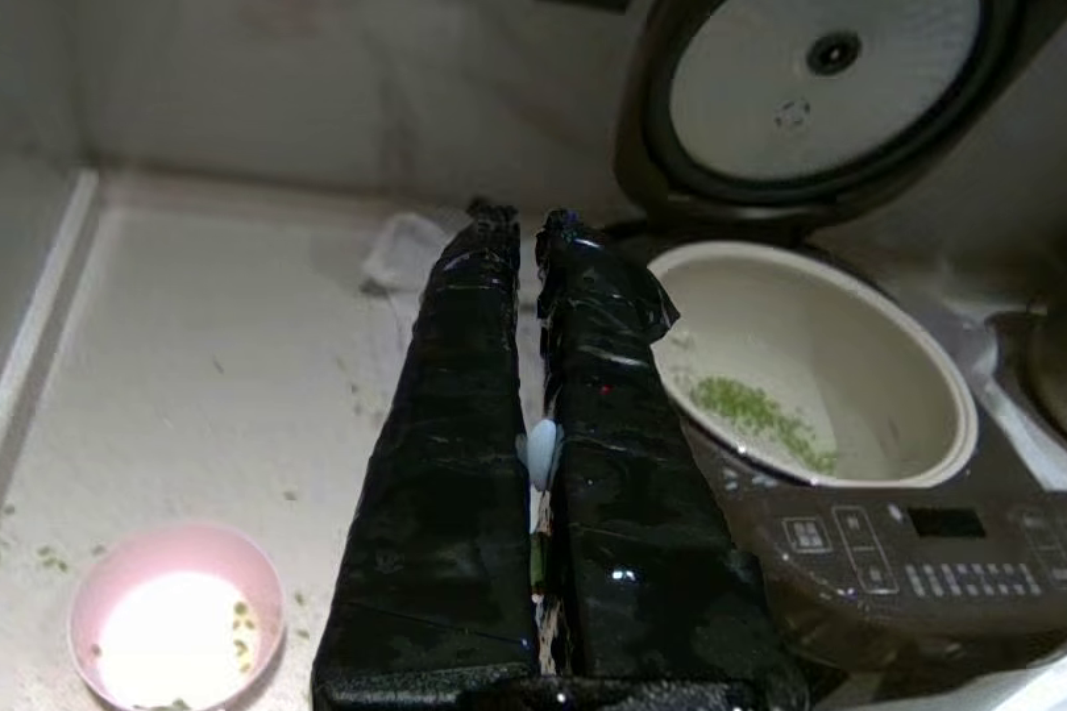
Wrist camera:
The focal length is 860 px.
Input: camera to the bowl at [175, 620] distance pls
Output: The bowl at [175, 620] sits about 52.6 centimeters away.
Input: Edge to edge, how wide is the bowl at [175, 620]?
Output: I'd say 11.8 centimeters.
